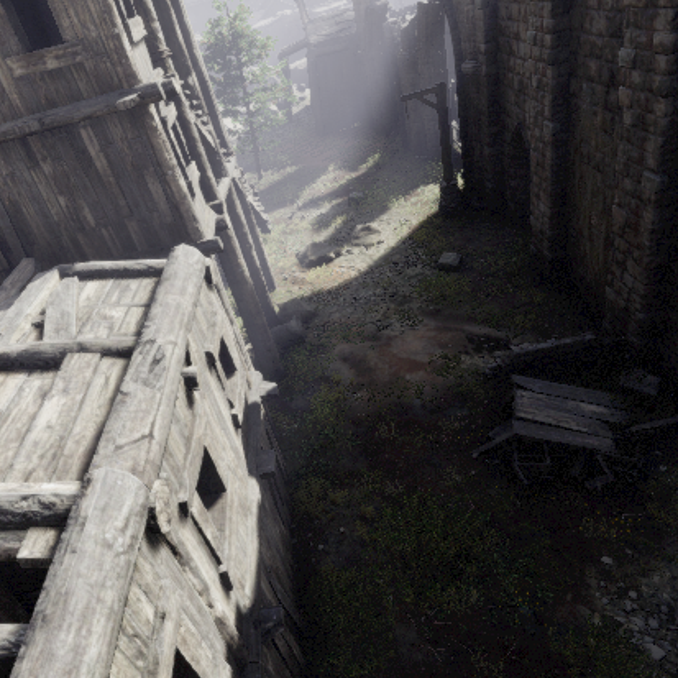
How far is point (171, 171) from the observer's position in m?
8.85

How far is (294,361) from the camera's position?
14.0 metres

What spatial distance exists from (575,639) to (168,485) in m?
6.62

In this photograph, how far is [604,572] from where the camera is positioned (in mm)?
9201

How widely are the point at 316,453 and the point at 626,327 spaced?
732 cm

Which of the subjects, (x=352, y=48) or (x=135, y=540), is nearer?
(x=135, y=540)

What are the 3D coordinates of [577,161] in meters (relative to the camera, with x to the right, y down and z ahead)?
(5.73, -4.40, 13.63)

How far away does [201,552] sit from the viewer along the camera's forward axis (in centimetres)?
517

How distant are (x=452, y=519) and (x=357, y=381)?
4.71 metres

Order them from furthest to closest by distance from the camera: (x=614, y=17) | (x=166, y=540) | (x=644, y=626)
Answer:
(x=614, y=17), (x=644, y=626), (x=166, y=540)

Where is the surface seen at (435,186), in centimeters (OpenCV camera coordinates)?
(402, -664, 2311)

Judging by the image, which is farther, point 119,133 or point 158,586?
point 119,133

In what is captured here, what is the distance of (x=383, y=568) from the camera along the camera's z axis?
30.5ft

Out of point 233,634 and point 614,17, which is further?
point 614,17

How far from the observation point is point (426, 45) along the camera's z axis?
879 inches

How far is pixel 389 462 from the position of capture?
11425 mm

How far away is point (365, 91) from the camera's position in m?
31.4

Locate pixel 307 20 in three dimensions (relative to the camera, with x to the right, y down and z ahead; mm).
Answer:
(-2070, -20254, 32163)

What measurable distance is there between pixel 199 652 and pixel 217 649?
0.57m

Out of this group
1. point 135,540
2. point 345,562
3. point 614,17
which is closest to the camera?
point 135,540

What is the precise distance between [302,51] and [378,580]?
54007 millimetres

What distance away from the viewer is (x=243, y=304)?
12687 millimetres

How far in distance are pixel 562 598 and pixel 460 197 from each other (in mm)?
14956
